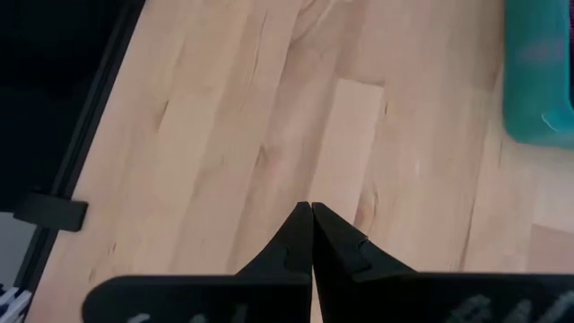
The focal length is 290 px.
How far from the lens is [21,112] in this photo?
0.889 ft

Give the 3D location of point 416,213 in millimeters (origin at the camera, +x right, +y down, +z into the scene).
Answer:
(110, 41, 241)

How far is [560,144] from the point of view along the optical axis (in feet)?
0.747

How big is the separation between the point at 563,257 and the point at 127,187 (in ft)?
1.206

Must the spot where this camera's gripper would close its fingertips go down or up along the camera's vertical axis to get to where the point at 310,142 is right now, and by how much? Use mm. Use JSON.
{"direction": "up", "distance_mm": 37}

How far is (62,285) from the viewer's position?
0.798ft

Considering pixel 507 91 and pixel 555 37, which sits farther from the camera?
pixel 507 91

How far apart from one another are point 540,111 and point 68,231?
380 mm

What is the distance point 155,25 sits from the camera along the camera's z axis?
279 mm

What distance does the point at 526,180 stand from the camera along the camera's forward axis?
0.242 m

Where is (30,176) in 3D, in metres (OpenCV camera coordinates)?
(-0.230, 0.011, 0.260)

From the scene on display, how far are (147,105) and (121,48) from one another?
0.066m

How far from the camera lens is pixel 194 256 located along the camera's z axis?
24.3cm

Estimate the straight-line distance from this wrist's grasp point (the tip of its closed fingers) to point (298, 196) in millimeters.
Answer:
138

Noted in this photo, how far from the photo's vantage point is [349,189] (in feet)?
0.808

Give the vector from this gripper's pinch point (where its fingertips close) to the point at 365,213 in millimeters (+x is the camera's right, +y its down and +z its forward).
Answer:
(57, 24, 134)

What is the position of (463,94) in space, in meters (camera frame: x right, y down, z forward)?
(0.159, -0.061, 0.255)

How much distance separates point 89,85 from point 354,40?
0.253 m

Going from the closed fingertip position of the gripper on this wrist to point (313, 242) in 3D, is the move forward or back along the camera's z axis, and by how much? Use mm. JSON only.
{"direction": "back", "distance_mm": 35}

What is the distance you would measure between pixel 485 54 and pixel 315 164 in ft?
0.610

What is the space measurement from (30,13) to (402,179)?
1.275 feet

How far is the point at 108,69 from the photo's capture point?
0.896 ft

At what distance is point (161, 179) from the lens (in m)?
0.254

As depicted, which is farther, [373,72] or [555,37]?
[373,72]
